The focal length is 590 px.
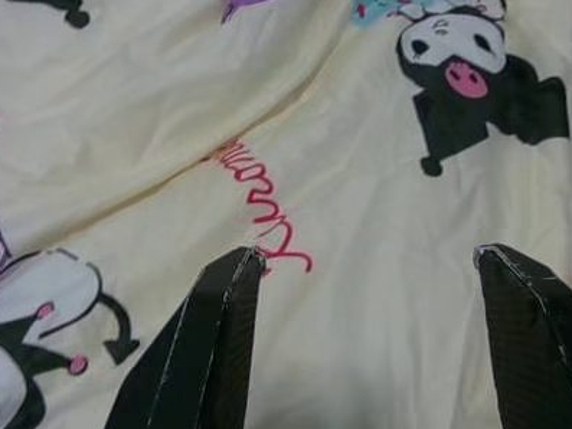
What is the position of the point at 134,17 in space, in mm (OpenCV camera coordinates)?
(-121, -158, 479)

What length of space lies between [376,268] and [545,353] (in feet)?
0.93

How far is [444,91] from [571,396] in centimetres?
40.5

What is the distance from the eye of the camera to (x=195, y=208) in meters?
0.39

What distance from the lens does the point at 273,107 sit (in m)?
0.44

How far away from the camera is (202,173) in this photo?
40.9cm

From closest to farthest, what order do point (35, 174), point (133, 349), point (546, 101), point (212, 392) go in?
point (212, 392) < point (133, 349) < point (35, 174) < point (546, 101)

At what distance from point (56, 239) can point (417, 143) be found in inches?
9.83

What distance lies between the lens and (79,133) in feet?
1.37

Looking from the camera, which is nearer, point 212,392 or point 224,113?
point 212,392

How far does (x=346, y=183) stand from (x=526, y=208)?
0.13 m

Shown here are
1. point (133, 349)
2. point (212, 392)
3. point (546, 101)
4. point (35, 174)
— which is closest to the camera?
point (212, 392)

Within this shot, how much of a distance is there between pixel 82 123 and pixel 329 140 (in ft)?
0.57

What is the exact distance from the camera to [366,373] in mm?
328

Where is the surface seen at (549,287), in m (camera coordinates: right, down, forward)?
(0.041, 0.011, 0.087)

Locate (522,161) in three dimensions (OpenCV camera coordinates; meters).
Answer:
(0.175, -0.039, 0.421)

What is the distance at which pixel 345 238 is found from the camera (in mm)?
375

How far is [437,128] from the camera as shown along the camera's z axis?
1.393 feet

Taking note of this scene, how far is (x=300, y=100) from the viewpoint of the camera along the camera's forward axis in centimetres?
45.6

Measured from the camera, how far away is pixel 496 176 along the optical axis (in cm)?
40.8

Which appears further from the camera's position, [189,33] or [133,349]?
[189,33]

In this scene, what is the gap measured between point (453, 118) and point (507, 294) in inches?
14.02
